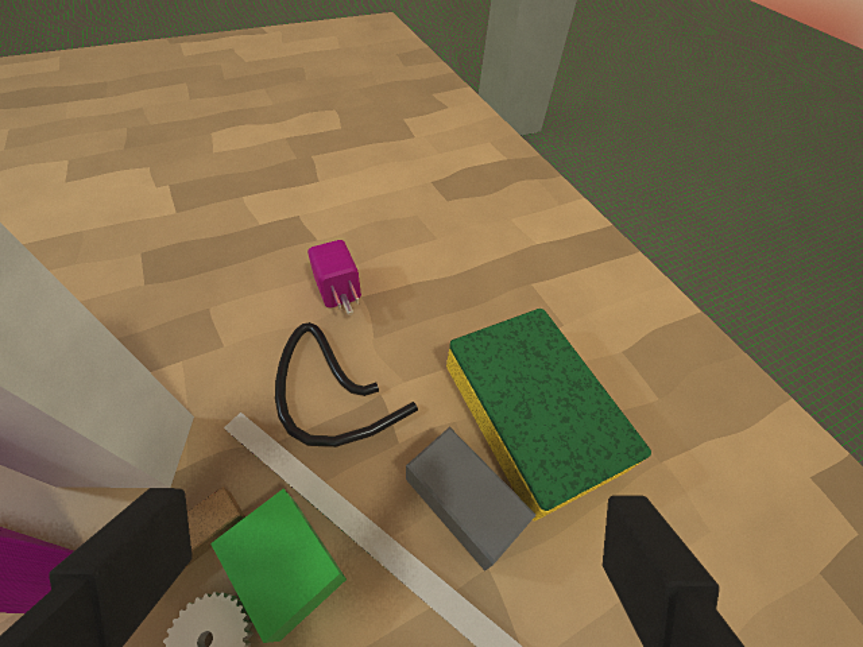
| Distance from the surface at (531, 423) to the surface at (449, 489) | 2.3 inches |
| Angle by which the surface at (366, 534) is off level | 0 deg |
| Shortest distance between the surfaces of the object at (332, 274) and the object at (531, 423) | 2.9 inches |
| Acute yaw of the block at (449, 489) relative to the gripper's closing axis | 46 deg |
